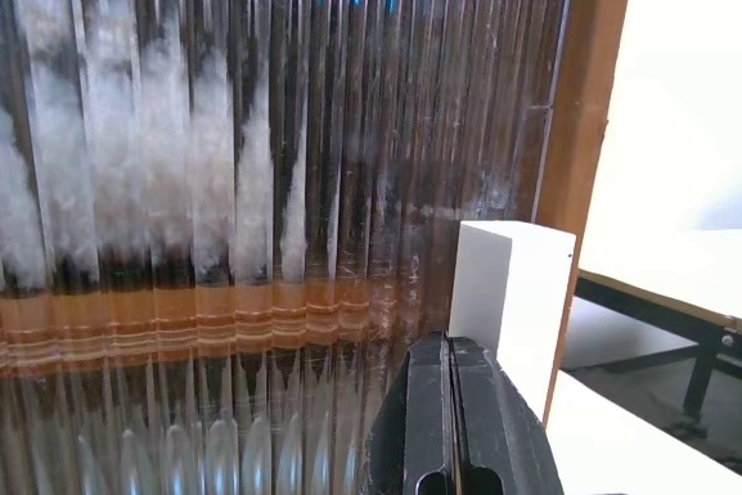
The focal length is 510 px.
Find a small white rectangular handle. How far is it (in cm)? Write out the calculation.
Position in the image: (512, 305)
Opposite edges: (451, 308), (559, 325)
Size in the image = √((559 − 451)² + (325 − 308)²) = 109 px
Real size ≈ 2.5 cm
Distance = focal length × real size ÷ size in the image = 510 × 2.5 ÷ 109 = 11.7 cm
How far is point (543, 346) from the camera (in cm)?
12.6
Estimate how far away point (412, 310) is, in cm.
13.5
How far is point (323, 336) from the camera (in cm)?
13.3
